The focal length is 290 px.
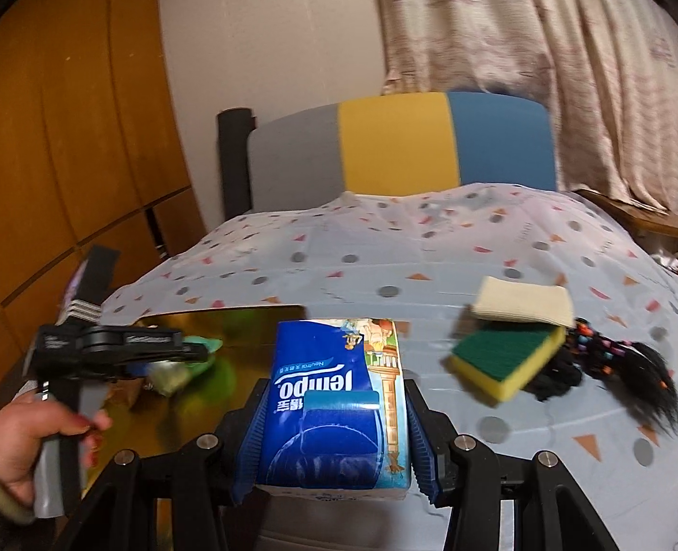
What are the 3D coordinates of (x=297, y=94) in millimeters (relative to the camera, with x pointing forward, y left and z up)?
(1104, 175, 803)

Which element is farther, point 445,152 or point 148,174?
point 148,174

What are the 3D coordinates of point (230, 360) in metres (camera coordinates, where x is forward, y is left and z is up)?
(0.316, 0.127, -0.097)

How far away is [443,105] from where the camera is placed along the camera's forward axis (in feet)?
2.69

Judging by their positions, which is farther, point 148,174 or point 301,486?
point 148,174

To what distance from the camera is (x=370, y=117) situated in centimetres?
89.1

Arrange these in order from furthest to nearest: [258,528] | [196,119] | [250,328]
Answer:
[196,119] → [250,328] → [258,528]

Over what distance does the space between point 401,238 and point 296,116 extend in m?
0.70

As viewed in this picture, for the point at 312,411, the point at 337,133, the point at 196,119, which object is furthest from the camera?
the point at 196,119

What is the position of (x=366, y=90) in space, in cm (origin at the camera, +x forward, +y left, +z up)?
(104.1, -11.6, 77.7)

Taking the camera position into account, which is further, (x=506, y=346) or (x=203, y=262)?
(x=203, y=262)

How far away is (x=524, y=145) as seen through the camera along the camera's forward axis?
76.9cm

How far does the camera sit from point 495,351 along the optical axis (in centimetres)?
22.4

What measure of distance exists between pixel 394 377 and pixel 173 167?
1.56 m

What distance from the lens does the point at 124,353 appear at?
165mm

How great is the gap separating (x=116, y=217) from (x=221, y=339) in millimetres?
1015

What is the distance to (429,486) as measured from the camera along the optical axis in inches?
2.54

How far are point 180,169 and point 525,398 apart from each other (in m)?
1.64

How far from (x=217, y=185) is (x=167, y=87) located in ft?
2.20

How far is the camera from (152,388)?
0.907 ft

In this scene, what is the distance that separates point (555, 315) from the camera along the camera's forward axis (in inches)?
8.23

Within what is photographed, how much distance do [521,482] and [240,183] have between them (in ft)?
4.20

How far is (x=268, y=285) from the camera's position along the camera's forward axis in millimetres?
476
